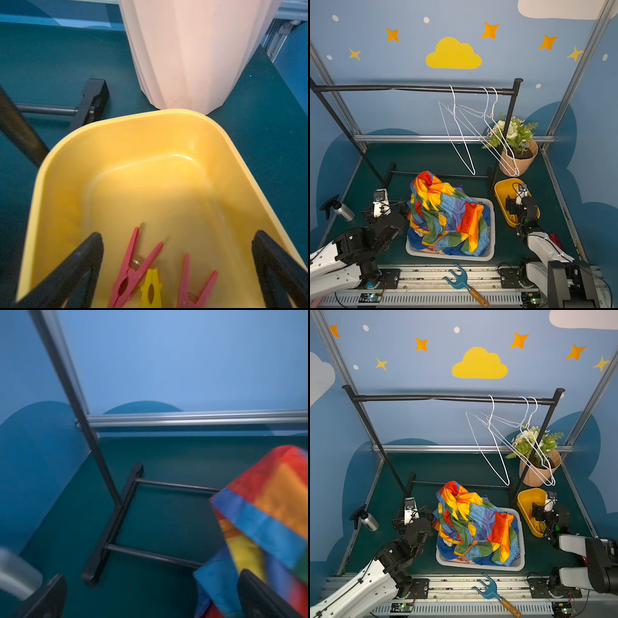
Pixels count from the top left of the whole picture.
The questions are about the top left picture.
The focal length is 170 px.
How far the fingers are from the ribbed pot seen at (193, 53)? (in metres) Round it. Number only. 0.16
